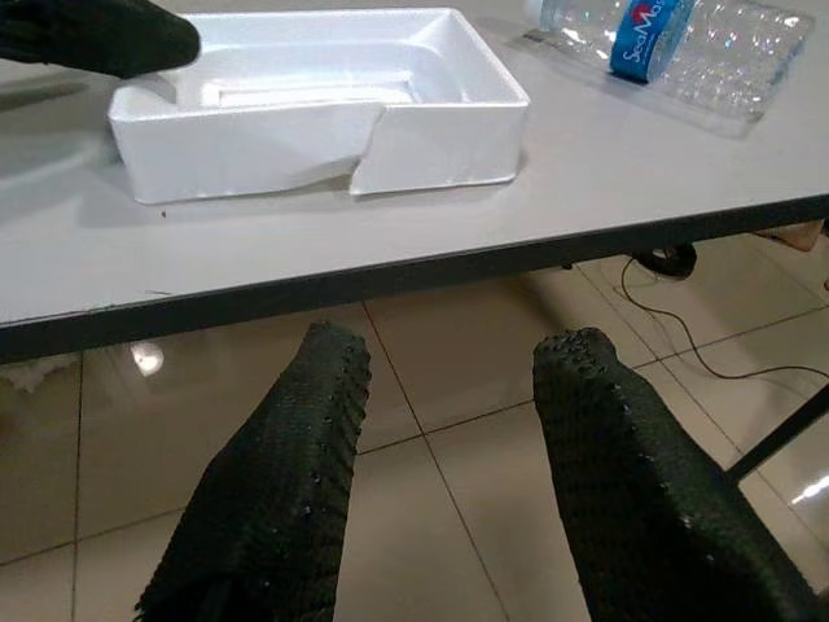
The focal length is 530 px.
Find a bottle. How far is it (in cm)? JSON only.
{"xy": [674, 44], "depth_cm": 29.3}
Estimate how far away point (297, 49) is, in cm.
26.0
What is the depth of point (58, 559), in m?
0.753
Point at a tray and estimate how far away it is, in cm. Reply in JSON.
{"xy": [325, 105], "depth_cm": 18.6}
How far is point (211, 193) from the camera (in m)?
0.194
